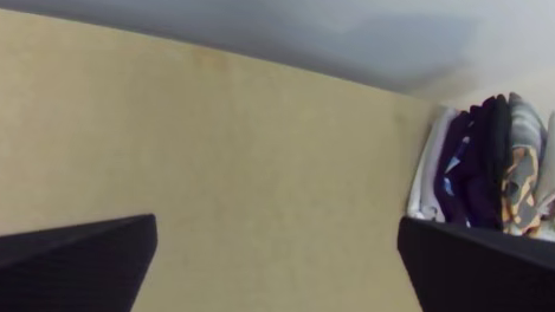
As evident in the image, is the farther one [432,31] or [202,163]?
[432,31]

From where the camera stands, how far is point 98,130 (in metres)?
0.290

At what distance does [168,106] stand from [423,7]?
17.21 inches

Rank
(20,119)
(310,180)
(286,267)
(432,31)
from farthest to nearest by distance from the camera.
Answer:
(432,31) → (310,180) → (286,267) → (20,119)

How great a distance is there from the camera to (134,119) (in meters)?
0.311

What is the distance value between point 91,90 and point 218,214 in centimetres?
14.8

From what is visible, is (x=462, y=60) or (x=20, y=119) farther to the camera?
(x=462, y=60)

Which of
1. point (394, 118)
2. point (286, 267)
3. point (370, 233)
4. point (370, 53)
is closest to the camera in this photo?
point (286, 267)

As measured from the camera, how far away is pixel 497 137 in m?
0.474

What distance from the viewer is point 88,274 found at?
0.237ft

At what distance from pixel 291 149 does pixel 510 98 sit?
1.205ft

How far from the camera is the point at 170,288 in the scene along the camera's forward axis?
305 mm

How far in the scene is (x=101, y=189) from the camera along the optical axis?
0.284 meters

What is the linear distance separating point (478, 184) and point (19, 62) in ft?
1.642

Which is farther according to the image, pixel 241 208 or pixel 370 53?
pixel 370 53

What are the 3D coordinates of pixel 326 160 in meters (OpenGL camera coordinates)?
(0.053, -0.005, -0.450)

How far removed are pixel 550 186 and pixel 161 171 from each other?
460 millimetres

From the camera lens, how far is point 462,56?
0.784 metres

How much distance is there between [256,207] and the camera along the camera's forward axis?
14.78 inches

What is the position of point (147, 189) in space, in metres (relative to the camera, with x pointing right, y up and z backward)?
(-0.102, -0.027, -0.309)

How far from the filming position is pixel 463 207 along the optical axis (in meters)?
0.492

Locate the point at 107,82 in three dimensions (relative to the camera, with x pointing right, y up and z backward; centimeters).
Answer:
(-13.5, 5.7, -29.9)

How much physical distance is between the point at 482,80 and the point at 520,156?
612mm
